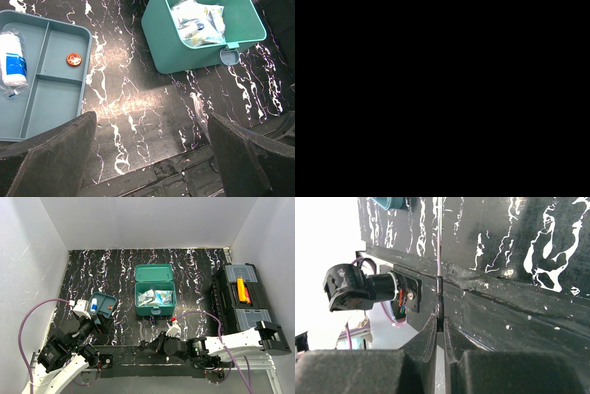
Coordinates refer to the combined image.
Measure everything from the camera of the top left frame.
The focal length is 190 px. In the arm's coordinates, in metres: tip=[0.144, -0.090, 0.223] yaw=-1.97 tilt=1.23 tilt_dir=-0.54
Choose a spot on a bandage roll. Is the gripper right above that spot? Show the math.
Bandage roll: pixel (10, 64)
Spot straight below the gripper: (110, 140)
Gap right in the image ≈ -0.167 m
Gap up in the image ≈ 0.105 m
Image right, in the arm's axes = (cos(yaw), sin(yaw)) = (cos(-1.97), sin(-1.97)) = (-0.389, -0.921)
Image up, in the arm's axes = (-sin(yaw), cos(yaw)) = (0.921, -0.389)
Move = gap right × image right + gap up × image up = -0.167 × (-0.389, -0.921) + 0.105 × (0.921, -0.389) = (0.162, 0.113) m
New position = tip + move = (0.144, -0.090) + (0.162, 0.113) = (0.306, 0.023) m
Distance to move = √(0.162² + 0.113²) = 0.198 m
Lined up (within 0.02 m)? 0.198 ≥ 0.02, so no
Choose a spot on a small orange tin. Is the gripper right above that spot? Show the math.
Small orange tin: pixel (74, 59)
Spot straight below the gripper: (110, 140)
Gap right in the image ≈ -0.079 m
Gap up in the image ≈ 0.144 m
Image right, in the arm's axes = (cos(yaw), sin(yaw)) = (cos(-1.97), sin(-1.97)) = (-0.389, -0.921)
Image up, in the arm's axes = (-sin(yaw), cos(yaw)) = (0.921, -0.389)
Move = gap right × image right + gap up × image up = -0.079 × (-0.389, -0.921) + 0.144 × (0.921, -0.389) = (0.163, 0.017) m
New position = tip + move = (0.144, -0.090) + (0.163, 0.017) = (0.307, -0.073) m
Distance to move = √(0.163² + 0.017²) = 0.164 m
Lined up (within 0.02 m)? 0.164 ≥ 0.02, so no
